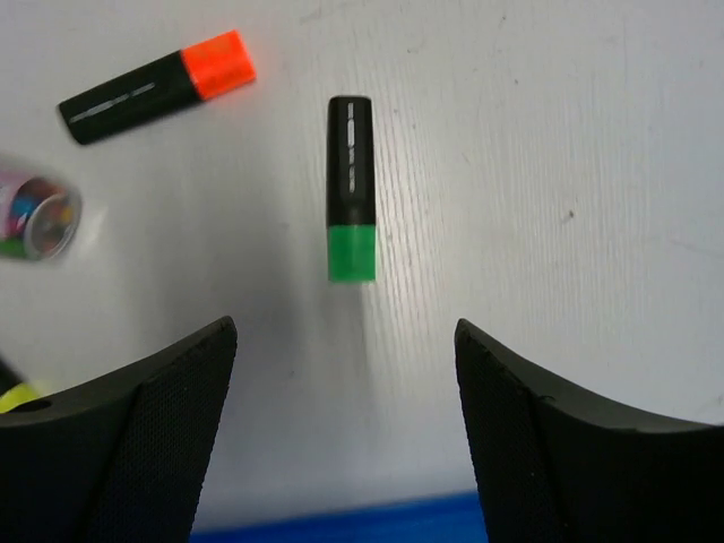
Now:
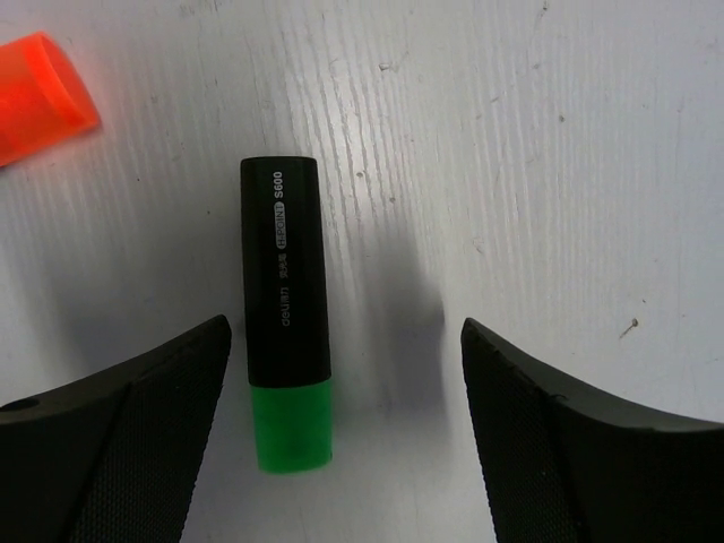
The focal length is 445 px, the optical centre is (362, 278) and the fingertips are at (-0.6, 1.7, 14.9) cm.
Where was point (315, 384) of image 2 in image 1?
[365, 224]
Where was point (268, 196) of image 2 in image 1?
[344, 117]
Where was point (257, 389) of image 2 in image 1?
[332, 227]
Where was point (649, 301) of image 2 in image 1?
[580, 200]
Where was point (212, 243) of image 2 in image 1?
[310, 147]
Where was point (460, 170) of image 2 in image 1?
[455, 110]
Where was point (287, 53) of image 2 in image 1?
[356, 43]
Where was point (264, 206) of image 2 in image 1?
[342, 122]
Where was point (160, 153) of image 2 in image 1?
[286, 96]
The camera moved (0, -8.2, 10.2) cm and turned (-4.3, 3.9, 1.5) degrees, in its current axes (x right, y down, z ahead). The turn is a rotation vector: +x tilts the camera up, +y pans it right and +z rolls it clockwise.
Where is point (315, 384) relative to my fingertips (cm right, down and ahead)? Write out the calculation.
Same point in image 1: (365, 224)
Lens distortion: small
Without the rotation = (365, 224) rotated by (4.3, -3.9, -1.5) degrees = (333, 190)
Disparity in y = 190 - 384 = -194 px
Pixels from centre = 190 - 278 = -88 px
Depth = (focal length * move down - pixels from centre * move ahead) / disparity = (445 * (-8.2) - (-88) * 10.2) / (-194) = (-3649 - (-897.6)) / (-194) = -2751.4 / (-194) = 14.2 cm
Right of the camera = (x - centre x) * depth / focal length = (315 - 362) * 14.2 / 445 = -1.5 cm
Down from the camera = (y - centre y) * depth / focal length = (384 - 278) * 14.2 / 445 = 3.4 cm
From the fingertips = (right, down, depth) - fingertips = (-1.5, 3.4, 14.2) - (-0.6, 1.7, 14.9) = (-0.9, 1.7, -0.7) cm
Is that point where the fingertips would close? yes
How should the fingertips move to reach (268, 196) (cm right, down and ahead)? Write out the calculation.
Same point in image 1: (344, 117)
Lens distortion: small
Without the rotation = (344, 117) rotated by (4.3, -3.9, -1.5) degrees = (308, 78)
Disparity in y = 78 - 196 = -118 px
Pixels from centre = 78 - 278 = -200 px
Depth = (focal length * move down - pixels from centre * move ahead) / disparity = (445 * (-8.2) - (-200) * 10.2) / (-118) = (-3649 - (-2040)) / (-118) = -1609 / (-118) = 13.6 cm
Right of the camera = (x - centre x) * depth / focal length = (268 - 362) * 13.6 / 445 = -2.9 cm
Down from the camera = (y - centre y) * depth / focal length = (196 - 278) * 13.6 / 445 = -2.5 cm
From the fingertips = (right, down, depth) - fingertips = (-2.9, -2.5, 13.6) - (-0.6, 1.7, 14.9) = (-2.3, -4.2, -1.3) cm
Is that point where the fingertips would close? no
